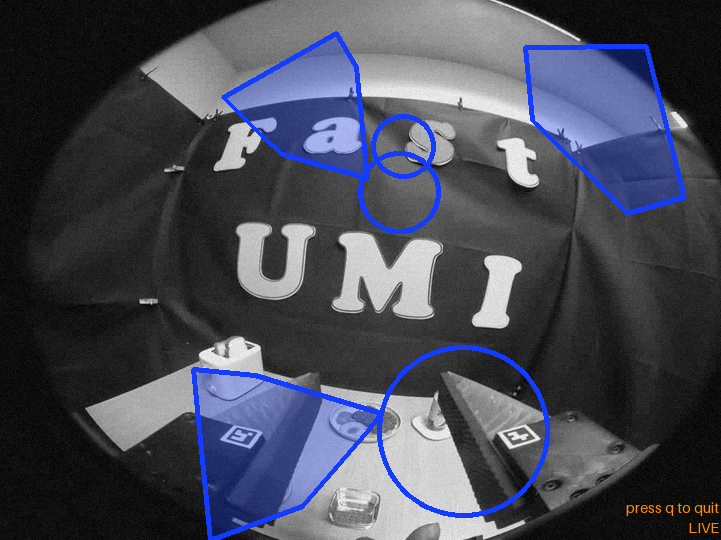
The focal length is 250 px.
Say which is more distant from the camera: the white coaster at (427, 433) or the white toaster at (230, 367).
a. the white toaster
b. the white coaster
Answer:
a. the white toaster
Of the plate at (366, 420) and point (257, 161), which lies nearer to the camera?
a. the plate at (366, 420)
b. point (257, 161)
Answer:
a. the plate at (366, 420)
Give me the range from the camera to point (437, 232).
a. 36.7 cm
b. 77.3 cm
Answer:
b. 77.3 cm
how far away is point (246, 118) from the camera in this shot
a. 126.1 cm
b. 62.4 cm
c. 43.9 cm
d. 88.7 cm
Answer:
d. 88.7 cm
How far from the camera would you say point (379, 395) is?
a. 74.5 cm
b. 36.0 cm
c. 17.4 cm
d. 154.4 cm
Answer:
a. 74.5 cm
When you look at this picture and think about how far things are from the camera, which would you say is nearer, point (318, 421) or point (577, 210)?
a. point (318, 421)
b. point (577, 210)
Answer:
a. point (318, 421)
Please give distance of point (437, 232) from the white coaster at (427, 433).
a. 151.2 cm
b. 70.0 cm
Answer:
b. 70.0 cm
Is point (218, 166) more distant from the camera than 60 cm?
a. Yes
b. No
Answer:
a. Yes
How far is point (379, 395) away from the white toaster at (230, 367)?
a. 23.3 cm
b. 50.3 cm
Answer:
b. 50.3 cm
